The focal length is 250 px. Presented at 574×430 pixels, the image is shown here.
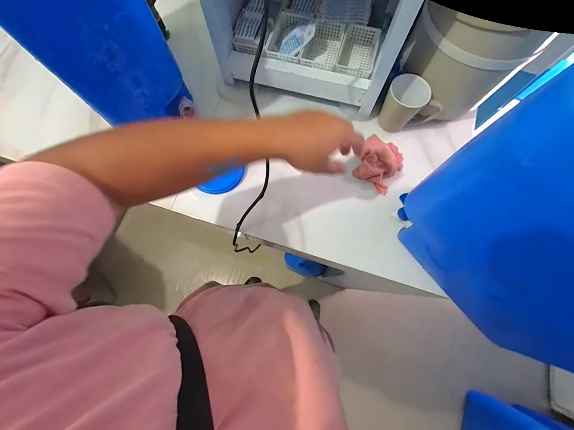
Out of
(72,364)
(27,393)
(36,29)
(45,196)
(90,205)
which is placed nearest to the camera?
(27,393)

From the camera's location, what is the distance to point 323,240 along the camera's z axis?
541mm

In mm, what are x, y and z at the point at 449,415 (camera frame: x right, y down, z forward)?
(811, 998, 1246)

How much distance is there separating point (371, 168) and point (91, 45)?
0.501m

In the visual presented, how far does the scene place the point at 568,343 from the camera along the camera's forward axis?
29.8cm

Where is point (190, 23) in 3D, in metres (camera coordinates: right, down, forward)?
(-0.253, -0.506, 0.660)

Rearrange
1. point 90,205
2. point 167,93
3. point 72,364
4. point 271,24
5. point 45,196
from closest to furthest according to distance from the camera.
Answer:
1. point 72,364
2. point 45,196
3. point 90,205
4. point 167,93
5. point 271,24

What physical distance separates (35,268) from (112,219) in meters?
0.092

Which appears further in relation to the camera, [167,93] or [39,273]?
[167,93]

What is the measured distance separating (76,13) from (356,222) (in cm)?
53.9

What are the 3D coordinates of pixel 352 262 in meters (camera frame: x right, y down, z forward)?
(0.137, 0.099, 0.528)

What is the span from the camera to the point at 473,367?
1.224 metres

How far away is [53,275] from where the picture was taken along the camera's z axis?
0.189 m

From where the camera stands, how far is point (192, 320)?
33.2 cm

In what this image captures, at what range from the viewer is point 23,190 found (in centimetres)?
19.9

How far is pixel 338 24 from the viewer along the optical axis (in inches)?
21.72

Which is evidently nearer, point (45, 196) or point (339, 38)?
point (45, 196)

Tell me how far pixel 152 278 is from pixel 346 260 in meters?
1.137

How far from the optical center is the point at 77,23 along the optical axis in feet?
1.021

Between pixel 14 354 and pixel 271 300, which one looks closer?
pixel 14 354

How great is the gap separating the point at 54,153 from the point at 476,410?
1.650 meters

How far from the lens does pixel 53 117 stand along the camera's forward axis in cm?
62.8
